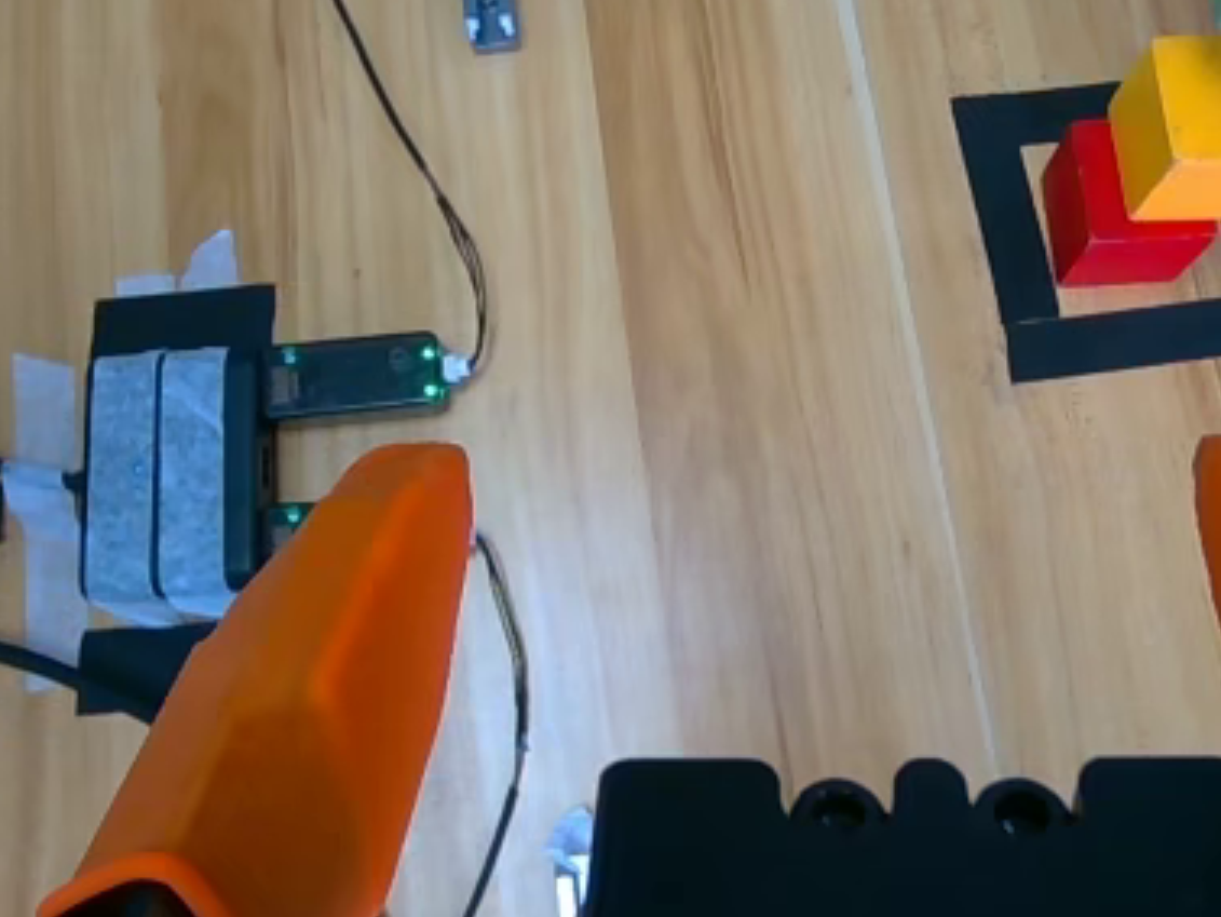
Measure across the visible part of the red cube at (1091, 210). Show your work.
Actual size ≈ 5.3 cm
Endpoints: (1047, 170), (1170, 281)
Apparent size = sqrt((1170 - 1047)^2 + (281 - 170)^2) = 166 px
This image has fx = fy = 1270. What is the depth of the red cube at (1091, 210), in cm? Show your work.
Depth = focal length * actual size / apparent size = 1270 * 5.3 / 166 = 40.5 cm
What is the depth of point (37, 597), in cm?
37.5
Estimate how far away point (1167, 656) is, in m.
0.387
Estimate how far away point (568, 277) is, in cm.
40.9
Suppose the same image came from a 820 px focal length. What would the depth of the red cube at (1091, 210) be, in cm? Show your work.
Depth = focal length * actual size / apparent size = 820 * 5.3 / 166 = 26.2 cm
